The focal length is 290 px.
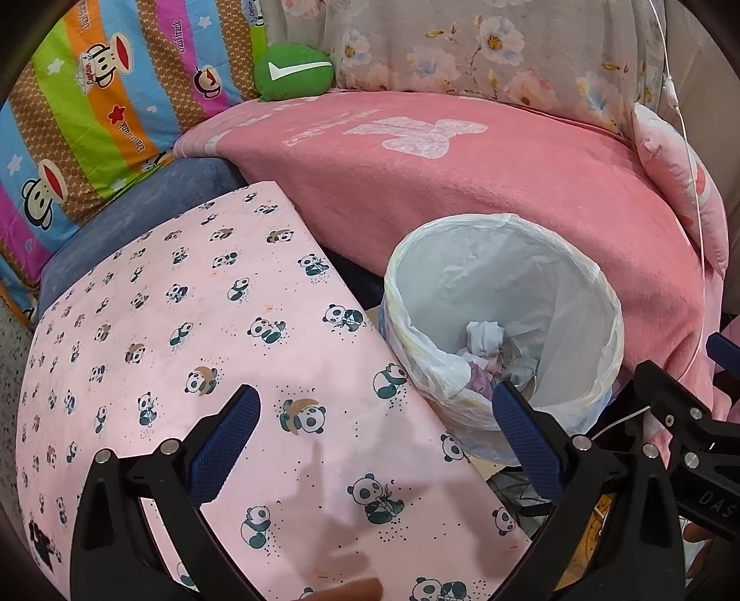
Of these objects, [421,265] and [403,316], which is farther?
[421,265]

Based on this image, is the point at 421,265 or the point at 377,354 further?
the point at 421,265

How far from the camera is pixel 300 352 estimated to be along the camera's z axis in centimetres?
22.2

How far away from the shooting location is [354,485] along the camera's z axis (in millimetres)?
155

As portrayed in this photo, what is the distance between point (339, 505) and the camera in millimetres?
147

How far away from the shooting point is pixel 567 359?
27.9cm

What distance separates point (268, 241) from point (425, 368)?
247mm

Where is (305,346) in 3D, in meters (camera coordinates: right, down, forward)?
(-0.058, 0.035, 0.226)

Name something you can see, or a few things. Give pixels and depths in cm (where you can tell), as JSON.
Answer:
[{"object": "thin translucent plastic bag", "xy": [444, 370], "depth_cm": 18.7}, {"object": "panda-print worktop", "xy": [194, 333], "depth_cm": 24.0}, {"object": "green cushion", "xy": [294, 72], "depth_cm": 85.2}, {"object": "striped monkey-print cover", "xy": [93, 102]}]

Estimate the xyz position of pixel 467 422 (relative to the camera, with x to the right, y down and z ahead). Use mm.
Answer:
(62, 81, 176)

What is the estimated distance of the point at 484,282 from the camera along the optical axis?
374 mm

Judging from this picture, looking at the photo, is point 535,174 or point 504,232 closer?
point 504,232

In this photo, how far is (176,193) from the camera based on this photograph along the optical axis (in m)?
0.567

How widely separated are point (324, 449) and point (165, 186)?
822mm

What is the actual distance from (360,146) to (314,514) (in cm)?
47.6

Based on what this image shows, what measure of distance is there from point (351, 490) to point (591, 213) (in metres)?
0.405

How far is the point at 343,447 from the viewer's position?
0.172m

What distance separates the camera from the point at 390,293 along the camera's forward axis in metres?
0.235
